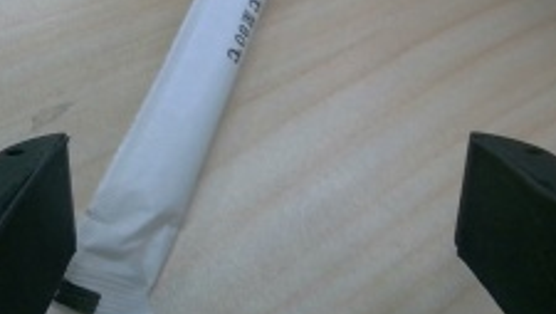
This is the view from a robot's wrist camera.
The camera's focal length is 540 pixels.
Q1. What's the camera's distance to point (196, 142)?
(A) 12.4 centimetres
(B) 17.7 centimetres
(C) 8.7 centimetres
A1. (A) 12.4 centimetres

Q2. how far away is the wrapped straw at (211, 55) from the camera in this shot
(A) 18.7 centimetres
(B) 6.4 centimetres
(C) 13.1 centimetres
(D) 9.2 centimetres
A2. (C) 13.1 centimetres

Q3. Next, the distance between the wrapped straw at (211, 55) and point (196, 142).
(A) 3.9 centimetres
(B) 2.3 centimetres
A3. (B) 2.3 centimetres

